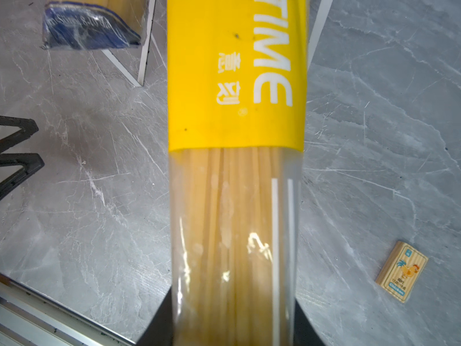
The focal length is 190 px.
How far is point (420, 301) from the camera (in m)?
0.240
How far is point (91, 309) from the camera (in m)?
0.288
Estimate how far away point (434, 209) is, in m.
0.258
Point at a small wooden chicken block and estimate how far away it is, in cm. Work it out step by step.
Location: (403, 268)
Endpoints: (389, 292), (414, 248)
Apparent span = sqrt((414 - 389)**2 + (292 - 248)**2) = 51 px
Real span ~ 5.9 cm
Distance = focal length * real span / apparent span = 190 * 5.9 / 51 = 22.0 cm
